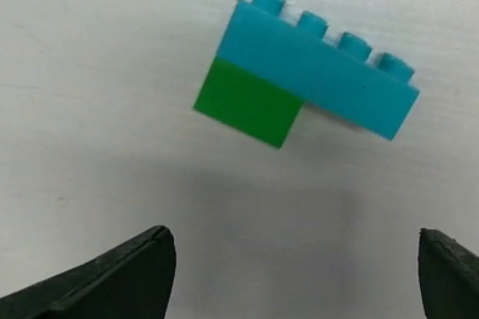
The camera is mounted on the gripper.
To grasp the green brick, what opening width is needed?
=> About 0.018 meters, judging by the image.
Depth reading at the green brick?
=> Close to 0.159 meters.
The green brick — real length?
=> Around 0.030 meters, longest side.
